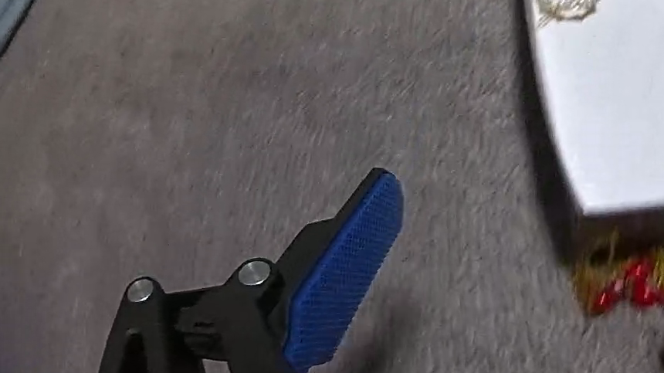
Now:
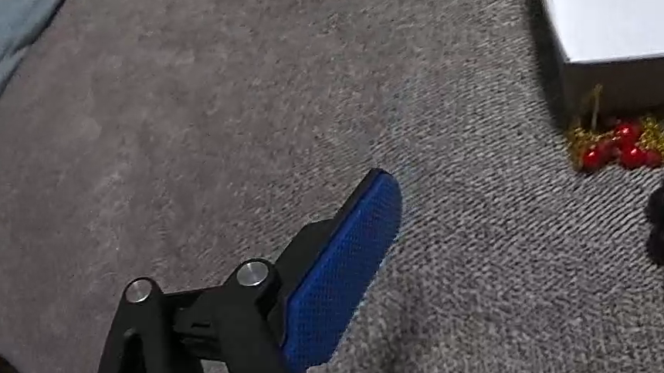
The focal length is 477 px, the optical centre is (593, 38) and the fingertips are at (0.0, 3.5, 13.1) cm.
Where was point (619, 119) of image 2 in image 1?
[630, 255]
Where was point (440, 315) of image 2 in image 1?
out of view
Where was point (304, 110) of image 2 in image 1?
[274, 224]
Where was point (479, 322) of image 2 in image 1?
out of view
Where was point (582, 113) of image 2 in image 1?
[592, 251]
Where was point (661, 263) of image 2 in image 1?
out of view
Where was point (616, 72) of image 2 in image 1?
[630, 216]
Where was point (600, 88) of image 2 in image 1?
[616, 235]
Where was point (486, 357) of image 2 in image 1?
out of view
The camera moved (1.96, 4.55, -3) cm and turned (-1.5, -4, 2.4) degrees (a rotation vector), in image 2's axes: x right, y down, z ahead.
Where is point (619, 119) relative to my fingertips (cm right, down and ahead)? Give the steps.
In image 1: (630, 255)
Lens distortion: too large to triangulate
Depth ≈ 21.1 cm
Right of the camera = (x - centre x) · depth / focal length = (619 - 593) · 21.1 / 477 = 1.2 cm
Down from the camera = (y - centre y) · depth / focal length = (119 - 38) · 21.1 / 477 = 3.6 cm
Offset = (right, down, depth) - fingertips = (1.2, 3.6, 21.1) - (0.0, 3.5, 13.1) = (1.2, 0.1, 8.0) cm
Is that point where the fingertips would close? no
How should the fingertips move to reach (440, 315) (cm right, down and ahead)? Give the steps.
In image 1: out of view, so can't triangulate
Depth ≈ 14.5 cm
Right of the camera ≈ -5.5 cm
Down from the camera ≈ 10.0 cm
Offset = (right, down, depth) - fingertips = (-5.5, 10.0, 14.5) - (0.0, 3.5, 13.1) = (-5.5, 6.5, 1.4) cm
Is that point where the fingertips would close? no
